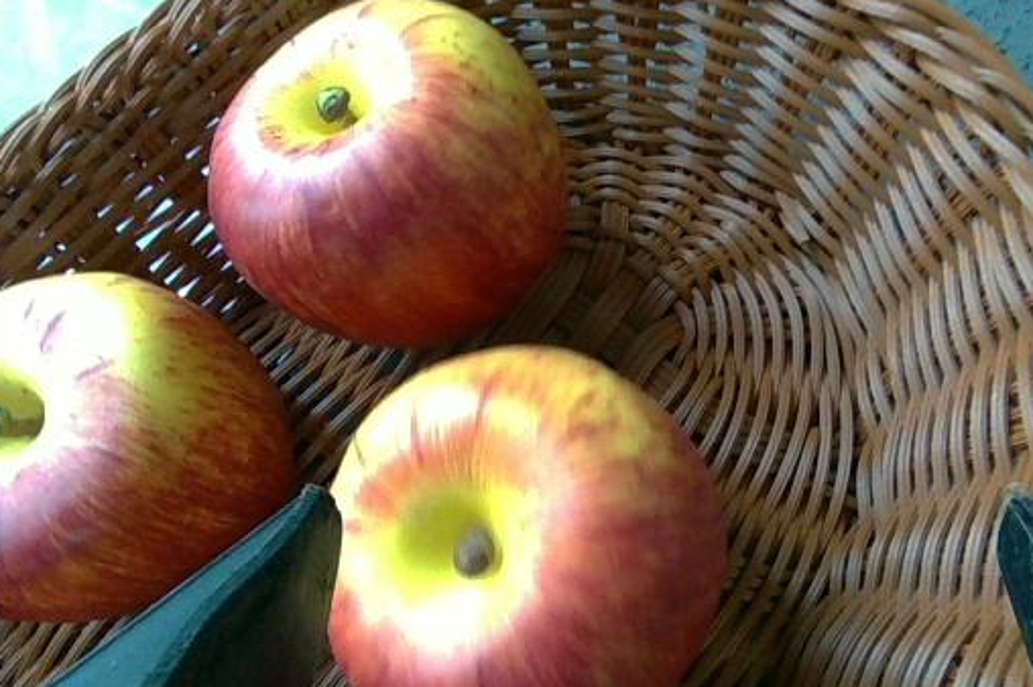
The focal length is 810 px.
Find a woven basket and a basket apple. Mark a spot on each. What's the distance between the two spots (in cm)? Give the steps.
Woven basket: pixel (844, 244), depth ≈ 20.7 cm
Basket apple: pixel (389, 188), depth ≈ 14.9 cm
Offset across the image ≈ 10.2 cm
Depth offset = 20.7 − 14.9 = 5.8 cm
Distance = √(offset across the image² + depth offset²) = √(10.2² + 5.8²) = 11.7 cm
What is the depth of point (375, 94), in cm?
15.8
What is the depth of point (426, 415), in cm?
13.5
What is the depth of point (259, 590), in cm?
7.9
